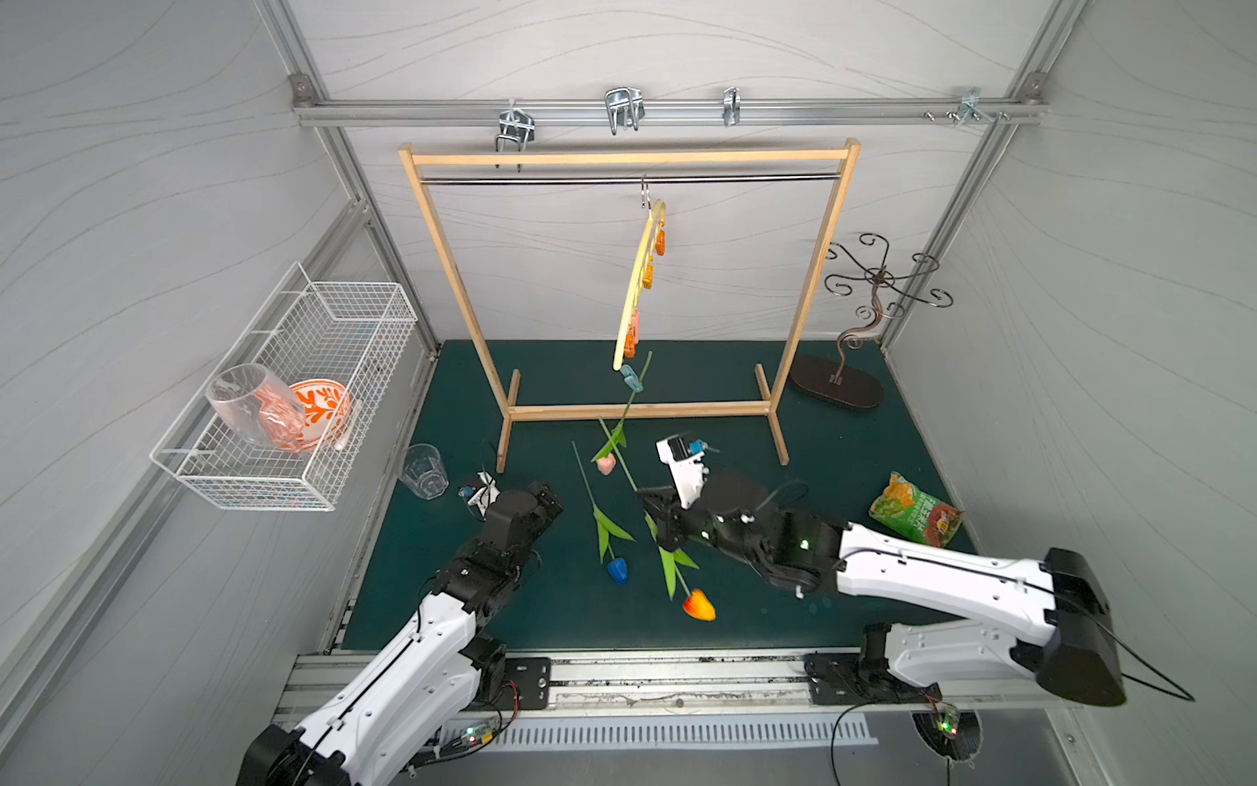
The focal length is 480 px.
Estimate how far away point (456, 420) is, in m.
1.09
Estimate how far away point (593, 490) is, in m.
0.97
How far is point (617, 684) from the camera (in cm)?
76.6
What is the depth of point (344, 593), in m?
0.89
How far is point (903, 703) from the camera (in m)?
0.74
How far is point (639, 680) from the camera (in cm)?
76.6
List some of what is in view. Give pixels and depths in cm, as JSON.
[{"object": "blue tulip flower", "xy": [619, 570], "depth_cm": 83.9}, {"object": "clear drinking glass", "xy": [424, 473], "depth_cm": 98.8}, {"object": "aluminium base rail", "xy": [619, 686], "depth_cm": 76.2}, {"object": "brown metal mug tree", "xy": [814, 376], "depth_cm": 114.5}, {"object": "wooden clothes rack", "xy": [767, 409], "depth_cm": 108.2}, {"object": "white wire basket", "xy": [336, 348], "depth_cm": 78.9}]
